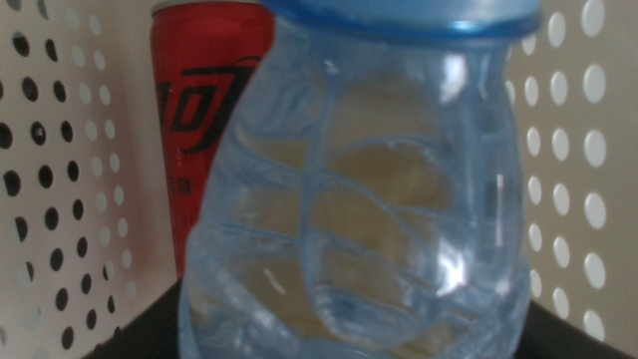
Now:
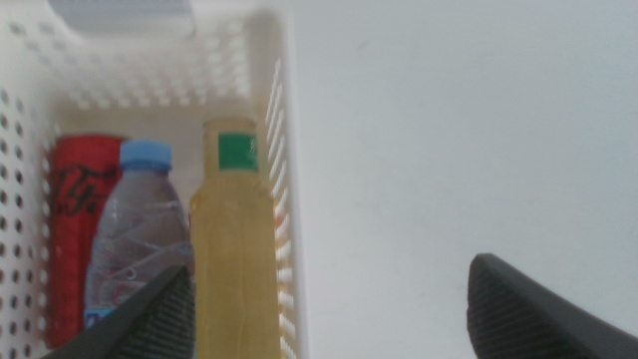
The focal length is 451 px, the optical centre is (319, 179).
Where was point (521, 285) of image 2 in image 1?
on the gripper
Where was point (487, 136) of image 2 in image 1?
out of view
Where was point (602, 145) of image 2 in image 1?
out of view
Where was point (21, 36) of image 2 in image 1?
out of view
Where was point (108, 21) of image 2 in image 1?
out of view
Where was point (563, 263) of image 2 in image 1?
out of view
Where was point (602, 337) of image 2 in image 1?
on the gripper
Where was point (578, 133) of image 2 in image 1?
out of view
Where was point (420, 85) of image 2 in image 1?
out of view
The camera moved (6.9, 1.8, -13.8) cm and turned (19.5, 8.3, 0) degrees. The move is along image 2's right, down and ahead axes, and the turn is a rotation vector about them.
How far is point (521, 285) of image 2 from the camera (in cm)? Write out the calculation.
In image 1: it moves with the camera, so can't triangulate
Depth ≈ 9.7 cm
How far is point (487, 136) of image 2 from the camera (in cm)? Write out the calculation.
In image 1: out of view, so can't triangulate
Depth ≈ 41.4 cm
